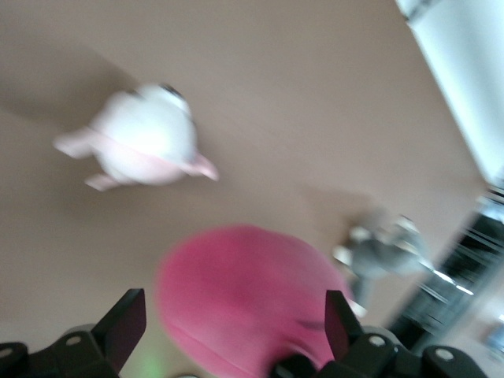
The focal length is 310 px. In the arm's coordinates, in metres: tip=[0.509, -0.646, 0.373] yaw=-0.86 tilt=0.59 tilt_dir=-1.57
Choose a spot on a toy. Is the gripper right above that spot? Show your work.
Toy: at (244, 299)
Spot straight below the gripper: (154, 173)
Gap right in the image ≈ 0.014 m
Gap up in the image ≈ -0.017 m
Image right, in the arm's axes = (cos(yaw), sin(yaw)) = (cos(-0.86), sin(-0.86)) = (0.652, -0.758)
Image up, in the arm's axes = (-sin(yaw), cos(yaw)) = (0.758, 0.652)
Move = gap right * image right + gap up * image up = 0.014 * (0.652, -0.758) + (-0.017) * (0.758, 0.652) = (-0.004, -0.022) m
Goal = tip + move = (0.509, -0.646) + (-0.004, -0.022) = (0.505, -0.668) m
Length of the move = sqrt((-0.004)^2 + (-0.022)^2) = 0.022 m
Lined up (within 0.02 m)? 0.022 >= 0.02, so no
